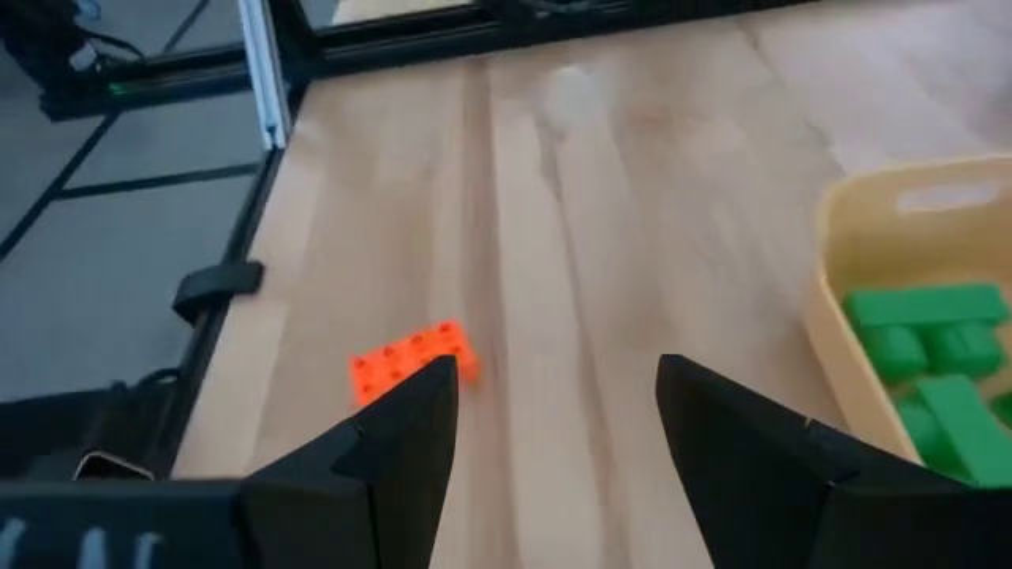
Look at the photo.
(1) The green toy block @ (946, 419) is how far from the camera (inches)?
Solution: about 7.6 inches
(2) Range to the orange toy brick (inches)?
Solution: about 10.2 inches
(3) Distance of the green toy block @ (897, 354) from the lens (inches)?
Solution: about 8.7 inches
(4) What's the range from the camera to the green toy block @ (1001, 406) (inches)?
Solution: about 8.6 inches
